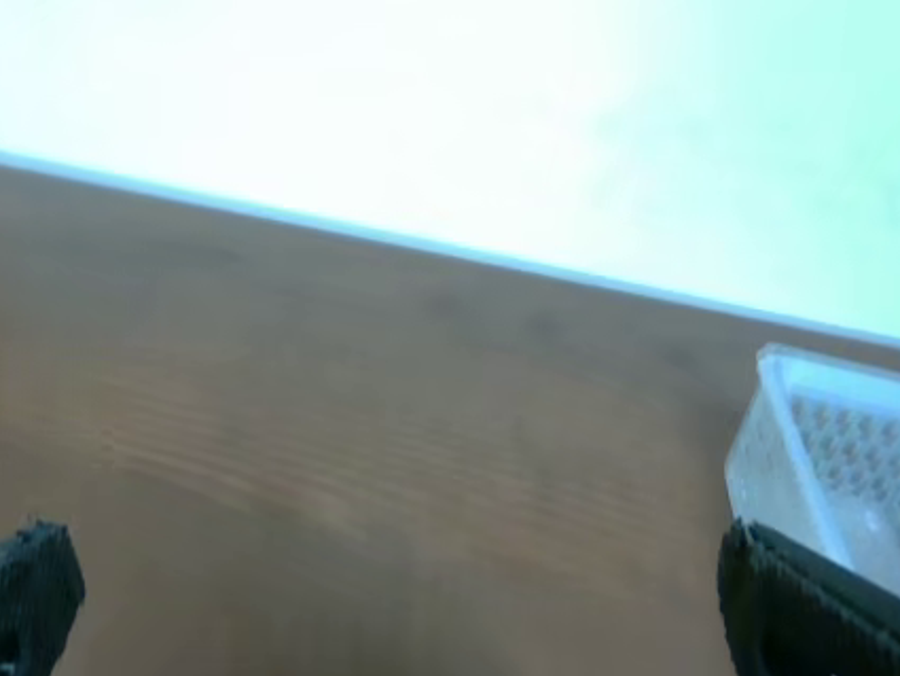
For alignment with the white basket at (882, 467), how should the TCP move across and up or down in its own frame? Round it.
0.30 m to the right, 0.19 m down
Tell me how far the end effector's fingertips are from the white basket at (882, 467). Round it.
approx 0.44 m
